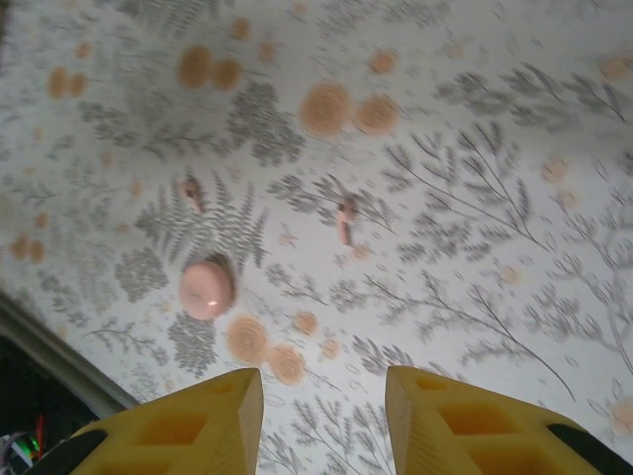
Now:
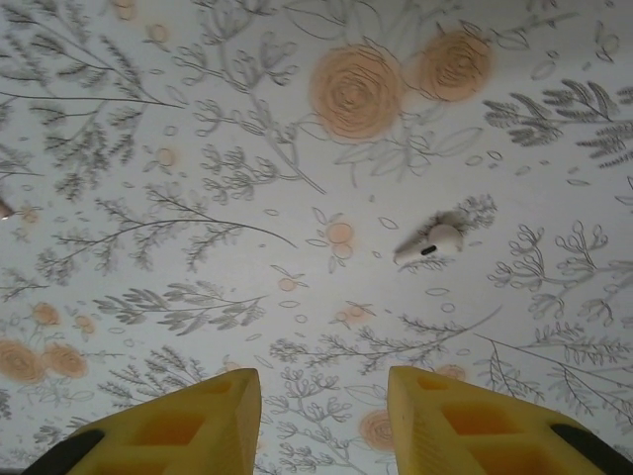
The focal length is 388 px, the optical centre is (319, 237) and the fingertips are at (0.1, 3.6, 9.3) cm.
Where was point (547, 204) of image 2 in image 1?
out of view
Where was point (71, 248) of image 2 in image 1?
[372, 291]
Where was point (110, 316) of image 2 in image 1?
[357, 355]
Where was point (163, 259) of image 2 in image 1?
[442, 341]
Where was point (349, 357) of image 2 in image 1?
out of view
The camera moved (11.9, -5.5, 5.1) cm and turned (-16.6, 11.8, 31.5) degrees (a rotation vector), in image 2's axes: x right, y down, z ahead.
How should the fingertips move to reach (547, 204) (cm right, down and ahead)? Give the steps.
In image 1: out of view, so can't triangulate
Depth: about 17.2 cm
Right of the camera = (x - centre x) * depth / focal length = (547 - 319) * 17.2 / 388 = 10.1 cm
Down from the camera = (y - centre y) * depth / focal length = (204 - 237) * 17.2 / 388 = -1.5 cm
Offset = (right, down, depth) - fingertips = (10.1, -1.5, 17.2) - (0.1, 3.6, 9.3) = (10.0, -5.1, 7.9) cm
If I closed now, would that point be between the fingertips? no
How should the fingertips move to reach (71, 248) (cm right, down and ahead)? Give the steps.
In image 1: (372, 291)
Lens distortion: small
With the camera's turn undone = (372, 291) rotated by (16.6, -11.8, -31.5) degrees = (285, 169)
Parallax in x = 285 - 71 = 214 px
Pixels from centre = 285 - 319 = -34 px
Depth = (focal length * move right - pixels from centre * move ahead) / parallax = (388 * 11.9 - (-34) * 5.1) / 214 = (4617.2 - (-173.4)) / 214 = 4790.6 / 214 = 22.4 cm
Right of the camera: about -14.5 cm
Down from the camera: about 0.7 cm
Offset = (right, down, depth) - fingertips = (-14.5, 0.7, 22.4) - (0.1, 3.6, 9.3) = (-14.6, -2.9, 13.1) cm
If I closed now, would that point be between the fingertips? no
